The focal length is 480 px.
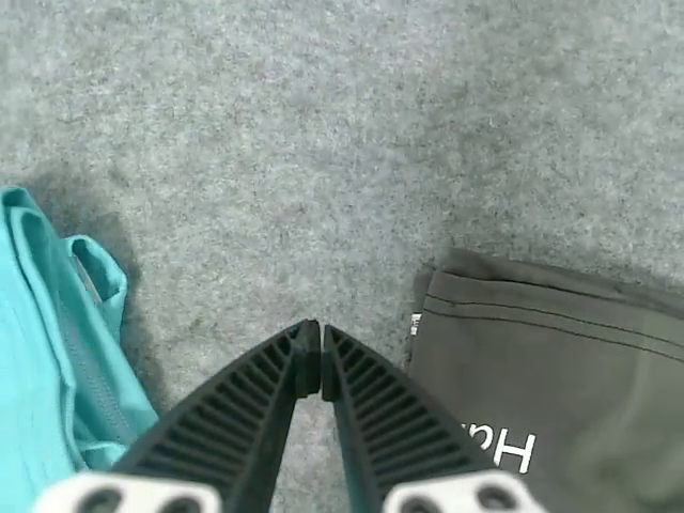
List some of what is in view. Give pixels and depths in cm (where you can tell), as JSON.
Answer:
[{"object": "teal shirt", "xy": [52, 353]}, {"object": "dark shirt", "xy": [545, 385], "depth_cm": 21.9}]

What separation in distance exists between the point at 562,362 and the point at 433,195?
3.79 inches

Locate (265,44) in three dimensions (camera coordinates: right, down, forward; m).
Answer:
(-0.041, -0.101, 0.230)

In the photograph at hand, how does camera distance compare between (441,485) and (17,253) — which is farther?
(17,253)

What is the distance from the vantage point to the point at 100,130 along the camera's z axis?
22.6cm

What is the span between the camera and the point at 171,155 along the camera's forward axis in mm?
228

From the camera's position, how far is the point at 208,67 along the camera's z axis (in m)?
0.229

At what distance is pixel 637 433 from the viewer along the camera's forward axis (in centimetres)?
21.9

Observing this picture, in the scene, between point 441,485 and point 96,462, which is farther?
point 96,462

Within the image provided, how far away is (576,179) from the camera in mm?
237

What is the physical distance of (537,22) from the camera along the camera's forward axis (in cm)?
23.5

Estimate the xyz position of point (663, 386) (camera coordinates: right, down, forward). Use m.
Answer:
(0.140, 0.058, 0.218)

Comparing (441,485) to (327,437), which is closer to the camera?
(441,485)

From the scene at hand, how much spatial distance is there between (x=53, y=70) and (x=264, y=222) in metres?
0.121

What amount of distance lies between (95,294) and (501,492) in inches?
7.86

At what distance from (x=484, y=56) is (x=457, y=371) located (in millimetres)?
150

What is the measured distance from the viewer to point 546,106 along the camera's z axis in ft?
0.773

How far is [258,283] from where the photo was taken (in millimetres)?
230
